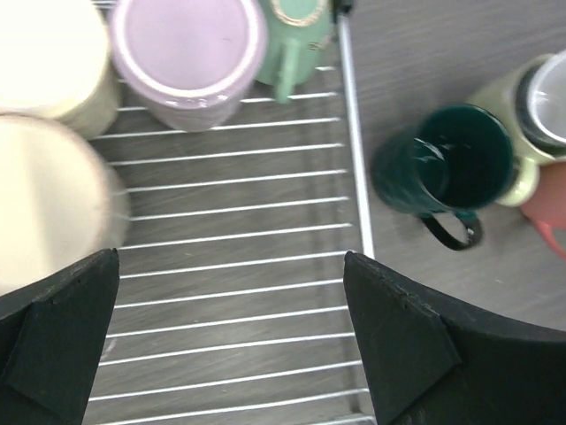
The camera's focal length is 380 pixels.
Q: If the image were mirrored left-to-right, which side would the cream mug near (11, 195) be on relative to the mauve cup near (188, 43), left or right?
A: right
Q: After turning the picture upside down, would the mauve cup end up nearer the bottom edge than the cream mug near (11, 195)?
A: yes
Q: Starting at the cream mug near (11, 195) and applying the offset to the pale green mug near (298, 18) twice, on which side of the pale green mug near (298, 18) do you land, right or left?
A: right
Q: If a robot that mixes up left and right were told to grab the one on the right in this view, which of the pale green mug near (298, 18) or the mauve cup would it grab?
A: the mauve cup
